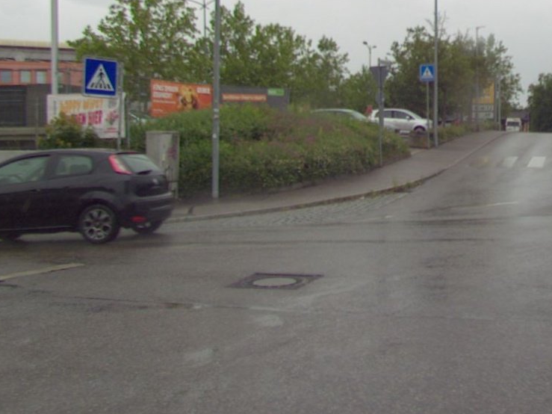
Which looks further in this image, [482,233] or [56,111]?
[56,111]

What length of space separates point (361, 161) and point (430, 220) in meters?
7.74

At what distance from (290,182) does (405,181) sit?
3695mm

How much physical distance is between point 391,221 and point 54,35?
9.44 metres

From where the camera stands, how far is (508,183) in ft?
61.9

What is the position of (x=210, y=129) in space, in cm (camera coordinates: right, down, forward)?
(-167, -199, 2016)

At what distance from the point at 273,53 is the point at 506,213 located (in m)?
39.2

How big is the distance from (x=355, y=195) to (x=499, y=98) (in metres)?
41.1

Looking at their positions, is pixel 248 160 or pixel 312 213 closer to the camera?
pixel 312 213

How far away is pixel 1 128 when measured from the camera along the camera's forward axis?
1913 cm

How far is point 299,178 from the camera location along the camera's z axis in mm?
18585

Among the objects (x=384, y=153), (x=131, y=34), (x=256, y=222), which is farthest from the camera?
(x=131, y=34)

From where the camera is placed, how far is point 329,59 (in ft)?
254

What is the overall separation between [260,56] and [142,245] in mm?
47876

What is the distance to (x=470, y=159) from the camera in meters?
26.9

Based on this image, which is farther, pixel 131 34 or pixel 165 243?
pixel 131 34

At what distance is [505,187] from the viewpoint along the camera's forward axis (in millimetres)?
17960

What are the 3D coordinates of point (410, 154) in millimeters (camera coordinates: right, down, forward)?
(4753, -1789, 26180)

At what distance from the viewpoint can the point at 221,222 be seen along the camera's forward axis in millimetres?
11643

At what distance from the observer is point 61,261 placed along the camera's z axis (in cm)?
1041

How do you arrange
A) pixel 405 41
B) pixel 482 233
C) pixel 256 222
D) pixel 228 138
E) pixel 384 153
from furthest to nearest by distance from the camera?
pixel 405 41 → pixel 384 153 → pixel 228 138 → pixel 256 222 → pixel 482 233

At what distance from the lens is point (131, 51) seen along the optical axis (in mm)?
39964

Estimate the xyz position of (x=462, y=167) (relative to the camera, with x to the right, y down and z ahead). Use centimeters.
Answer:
(611, -122, 2398)
